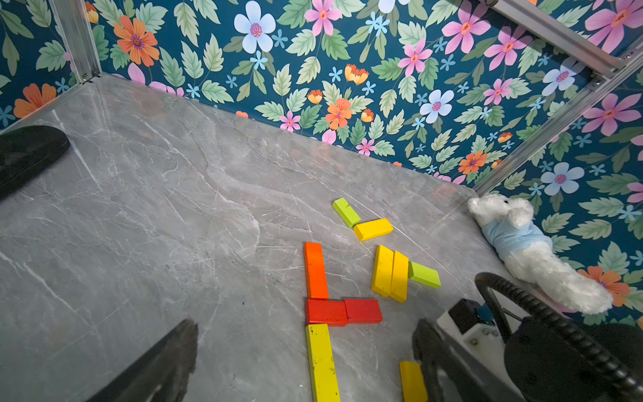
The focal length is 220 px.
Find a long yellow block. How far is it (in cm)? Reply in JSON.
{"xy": [318, 337], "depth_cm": 29.4}
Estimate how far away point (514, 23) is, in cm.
50.0
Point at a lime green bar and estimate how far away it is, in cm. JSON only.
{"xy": [345, 210], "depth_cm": 47.1}
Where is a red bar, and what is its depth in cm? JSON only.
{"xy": [362, 309], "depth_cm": 34.1}
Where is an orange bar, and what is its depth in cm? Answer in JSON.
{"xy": [313, 258], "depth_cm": 36.6}
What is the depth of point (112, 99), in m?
0.46
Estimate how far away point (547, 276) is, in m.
0.48
